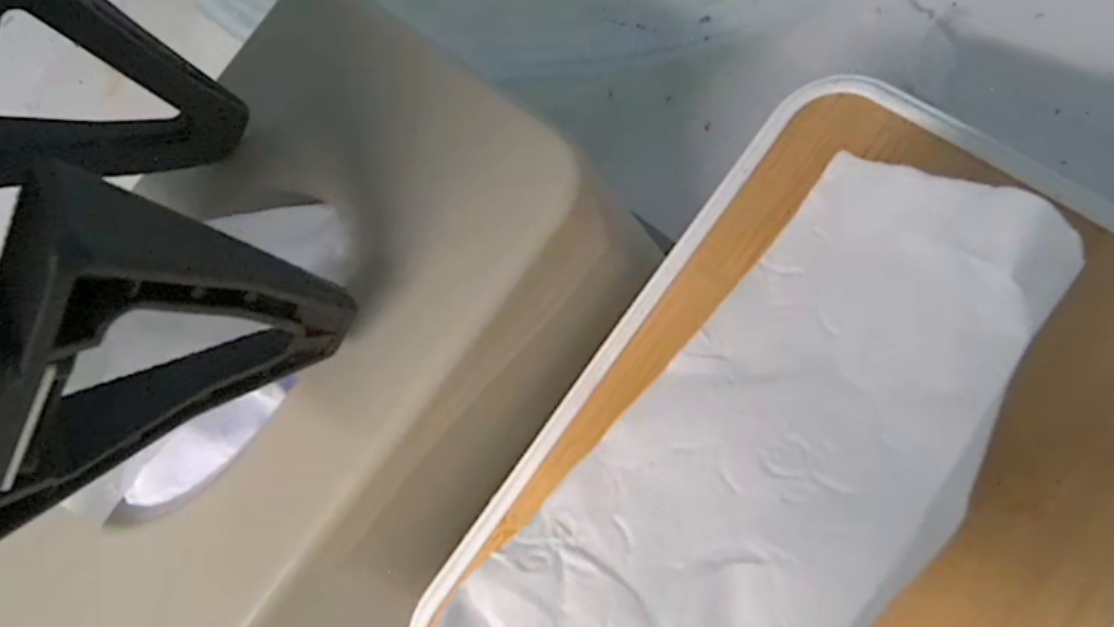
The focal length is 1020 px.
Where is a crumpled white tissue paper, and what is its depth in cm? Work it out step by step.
Location: (759, 473)
Opposite edges: (642, 392), (882, 609)
Apparent size = √((882 - 642)² + (609 - 392)²) = 324 px
Real size ≈ 5.6 cm
Depth = focal length × real size / apparent size = 1020 × 5.6 / 324 = 17.6 cm
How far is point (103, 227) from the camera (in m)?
0.16
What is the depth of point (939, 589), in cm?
21.1
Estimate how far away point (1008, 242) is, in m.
0.18
